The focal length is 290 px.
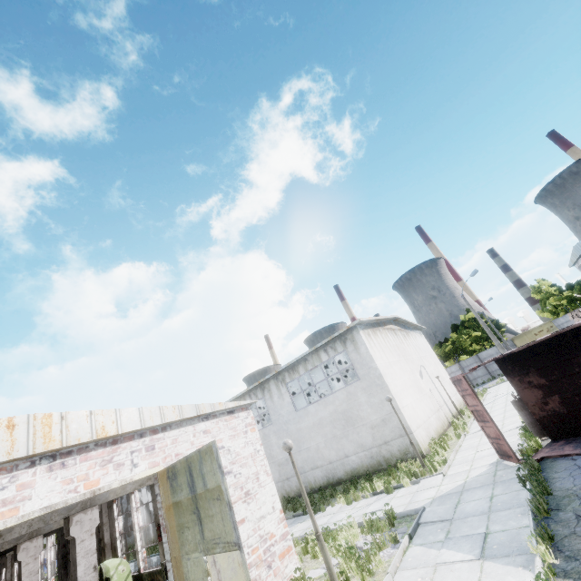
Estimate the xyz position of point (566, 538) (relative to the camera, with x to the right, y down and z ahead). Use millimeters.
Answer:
(5137, 4614, 5398)

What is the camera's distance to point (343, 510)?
1280cm

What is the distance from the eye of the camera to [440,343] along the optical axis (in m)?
50.8

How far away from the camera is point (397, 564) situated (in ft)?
22.5

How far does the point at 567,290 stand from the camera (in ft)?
153

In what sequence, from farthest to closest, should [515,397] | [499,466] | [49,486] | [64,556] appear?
1. [64,556]
2. [515,397]
3. [499,466]
4. [49,486]

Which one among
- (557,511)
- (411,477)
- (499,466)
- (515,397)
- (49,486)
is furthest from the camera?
(411,477)

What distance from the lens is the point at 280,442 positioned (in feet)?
68.8

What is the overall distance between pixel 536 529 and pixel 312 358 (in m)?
15.0

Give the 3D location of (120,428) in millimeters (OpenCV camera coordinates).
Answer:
(-3987, 3222, 6805)

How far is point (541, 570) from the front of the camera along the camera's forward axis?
479 cm

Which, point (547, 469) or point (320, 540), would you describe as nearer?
point (320, 540)

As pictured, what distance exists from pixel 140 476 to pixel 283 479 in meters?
16.6

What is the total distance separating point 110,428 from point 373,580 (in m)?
7.06

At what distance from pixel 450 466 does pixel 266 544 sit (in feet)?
28.4

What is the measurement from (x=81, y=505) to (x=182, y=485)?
22.0ft

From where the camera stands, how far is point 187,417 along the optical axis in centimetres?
813

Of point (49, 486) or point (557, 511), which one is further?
point (557, 511)

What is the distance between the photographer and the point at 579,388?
8992 millimetres

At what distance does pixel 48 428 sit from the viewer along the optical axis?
19.3 ft

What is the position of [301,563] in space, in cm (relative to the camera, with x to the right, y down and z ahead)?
(37, 882, 939)

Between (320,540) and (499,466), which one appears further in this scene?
(499,466)

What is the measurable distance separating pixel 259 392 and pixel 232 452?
47.1 ft
